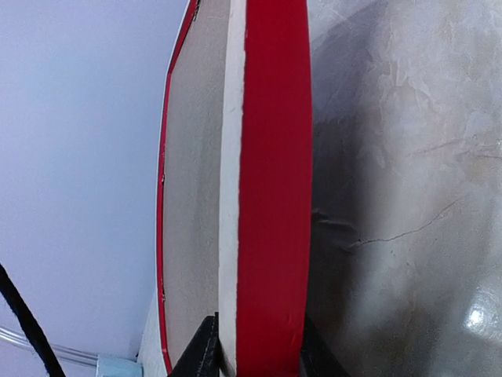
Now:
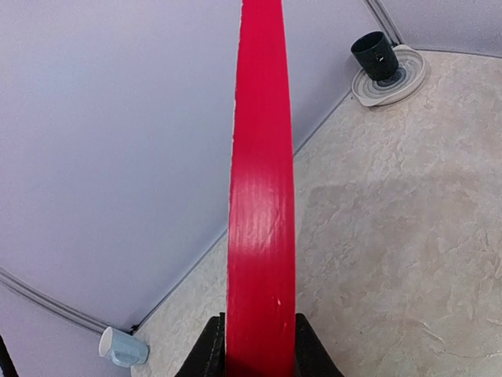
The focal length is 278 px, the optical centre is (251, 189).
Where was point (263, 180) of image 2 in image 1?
moved
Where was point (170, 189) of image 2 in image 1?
[108, 201]
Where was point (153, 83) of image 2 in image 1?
[60, 113]
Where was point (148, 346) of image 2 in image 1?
[142, 367]
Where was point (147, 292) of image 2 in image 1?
[132, 314]
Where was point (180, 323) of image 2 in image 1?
[154, 331]
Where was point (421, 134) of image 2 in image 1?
hidden
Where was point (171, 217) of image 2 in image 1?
[120, 229]
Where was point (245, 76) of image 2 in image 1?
moved
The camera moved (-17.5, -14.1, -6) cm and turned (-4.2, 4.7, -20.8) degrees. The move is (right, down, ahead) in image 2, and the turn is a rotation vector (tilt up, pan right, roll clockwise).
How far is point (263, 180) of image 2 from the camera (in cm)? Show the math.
In image 1: it moved, so can't triangulate
Depth ≈ 8.5 cm
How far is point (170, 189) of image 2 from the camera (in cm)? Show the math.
In image 1: (108, 201)
Lens distortion: too large to triangulate
Depth ≈ 61.0 cm
